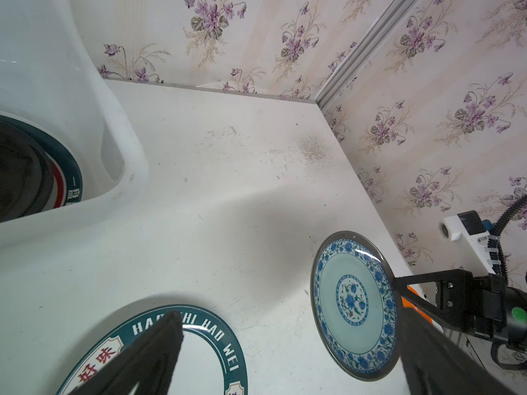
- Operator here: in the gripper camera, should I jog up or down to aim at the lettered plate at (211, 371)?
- down
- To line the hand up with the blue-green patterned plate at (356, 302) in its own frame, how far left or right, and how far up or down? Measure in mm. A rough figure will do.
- 79 millimeters to the right, 146 millimeters down
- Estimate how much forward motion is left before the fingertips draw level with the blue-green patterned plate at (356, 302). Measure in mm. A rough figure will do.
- roughly 125 millimeters
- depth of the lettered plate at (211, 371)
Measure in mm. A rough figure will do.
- roughly 264 millimeters
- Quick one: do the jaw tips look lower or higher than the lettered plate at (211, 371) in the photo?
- higher
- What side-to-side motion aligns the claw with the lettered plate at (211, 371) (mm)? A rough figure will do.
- 96 millimeters to the left
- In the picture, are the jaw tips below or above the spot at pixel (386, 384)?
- above
